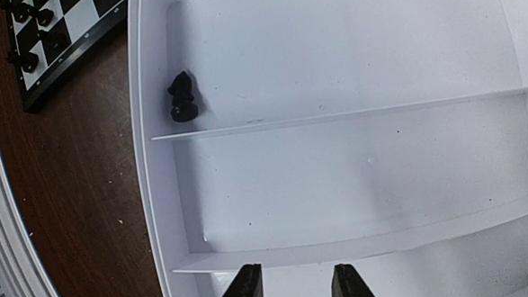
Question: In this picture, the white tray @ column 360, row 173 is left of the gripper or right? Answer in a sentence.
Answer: Relative to my fingers, the white tray @ column 360, row 173 is on my right.

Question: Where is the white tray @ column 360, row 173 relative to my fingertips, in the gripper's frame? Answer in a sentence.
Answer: You'd move 1.6 inches to the right, 0.8 inches down and 3.7 inches forward.

